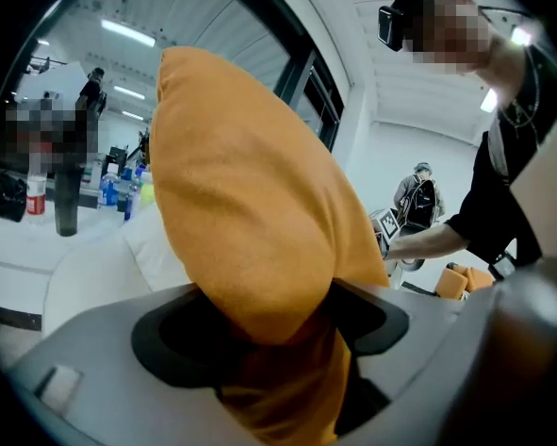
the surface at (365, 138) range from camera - 6.2 ft
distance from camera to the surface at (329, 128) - 5.0 ft
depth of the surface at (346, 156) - 4.9 ft
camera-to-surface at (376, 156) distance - 7.1 ft
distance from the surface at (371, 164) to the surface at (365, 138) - 1.8 ft
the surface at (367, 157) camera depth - 7.4 ft
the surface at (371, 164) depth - 7.3 ft
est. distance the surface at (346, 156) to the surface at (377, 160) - 4.2 ft
